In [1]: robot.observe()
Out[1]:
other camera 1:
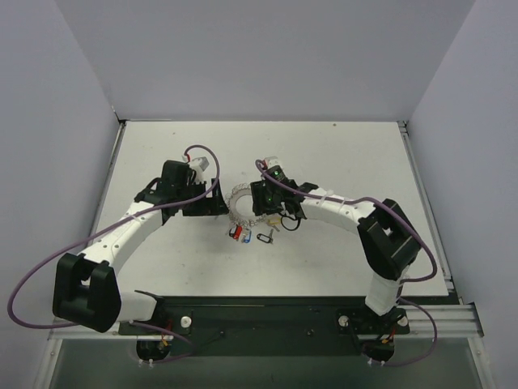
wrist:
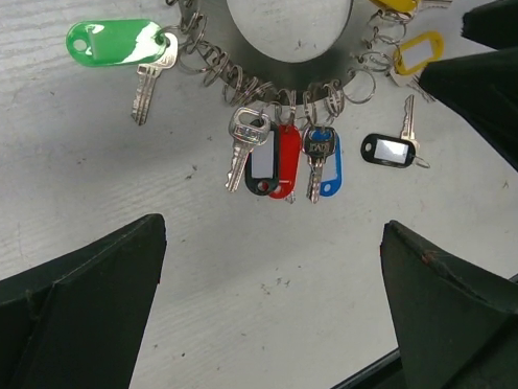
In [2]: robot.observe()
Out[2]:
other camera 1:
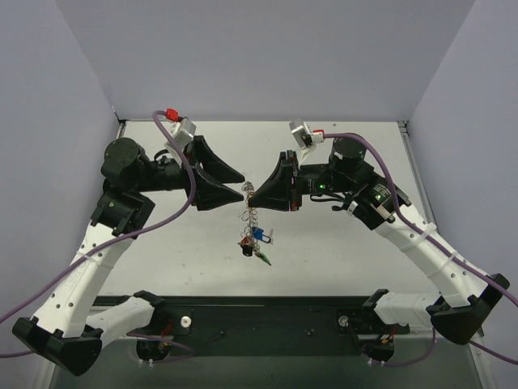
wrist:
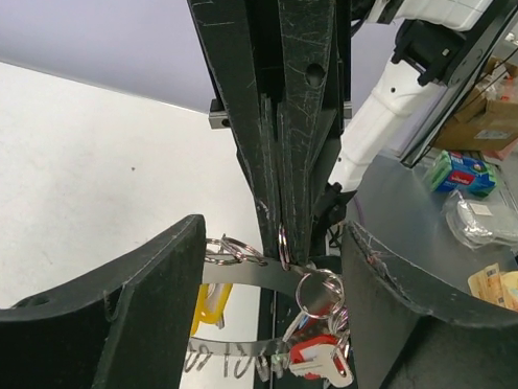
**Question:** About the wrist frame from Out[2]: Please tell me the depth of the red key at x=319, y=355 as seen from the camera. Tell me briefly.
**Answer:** 22.4 cm, roughly.

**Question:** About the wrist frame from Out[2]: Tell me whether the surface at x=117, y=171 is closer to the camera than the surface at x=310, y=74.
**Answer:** nope

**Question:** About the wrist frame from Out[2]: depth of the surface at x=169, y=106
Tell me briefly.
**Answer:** Around 83.5 cm.

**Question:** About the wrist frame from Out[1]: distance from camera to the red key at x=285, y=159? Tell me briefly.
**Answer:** 26.5 cm or so.

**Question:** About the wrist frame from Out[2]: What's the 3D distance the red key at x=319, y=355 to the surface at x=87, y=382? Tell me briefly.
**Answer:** 17.7 cm

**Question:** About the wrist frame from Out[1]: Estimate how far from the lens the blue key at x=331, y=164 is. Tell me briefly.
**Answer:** About 28.3 cm from the camera.

